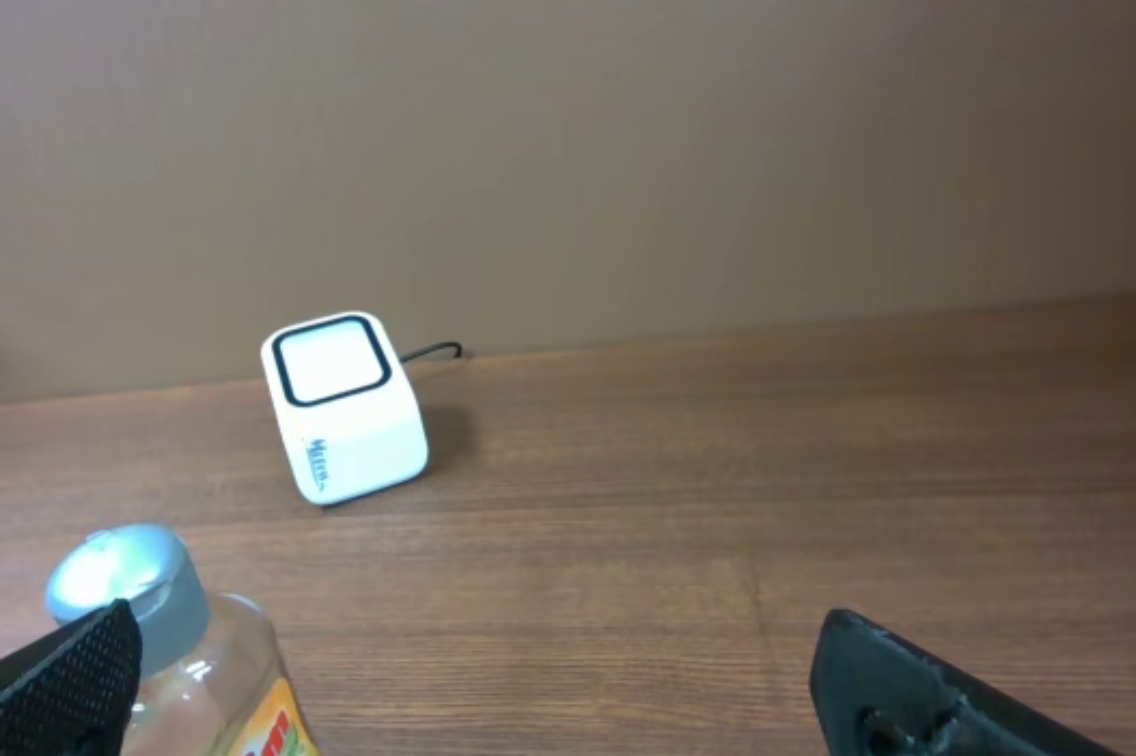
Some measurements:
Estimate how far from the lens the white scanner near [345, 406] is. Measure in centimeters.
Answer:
45.1 centimeters
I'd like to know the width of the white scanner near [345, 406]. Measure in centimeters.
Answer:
8.8 centimeters
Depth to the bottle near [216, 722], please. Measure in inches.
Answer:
6.7 inches
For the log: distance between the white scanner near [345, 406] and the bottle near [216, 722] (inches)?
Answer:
11.5 inches
